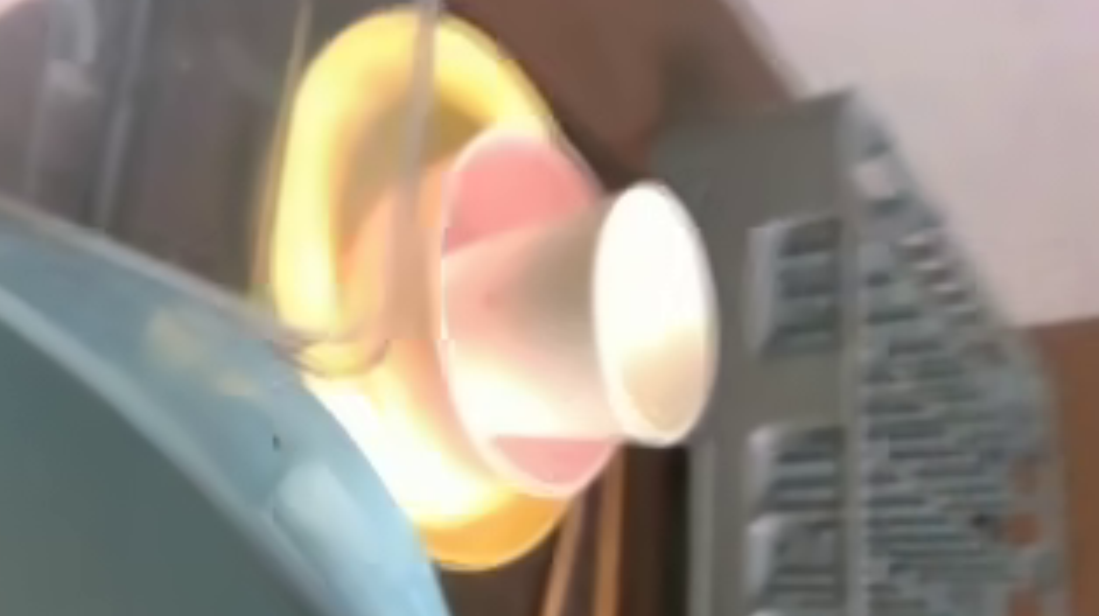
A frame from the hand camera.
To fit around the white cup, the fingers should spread 2.5 in.
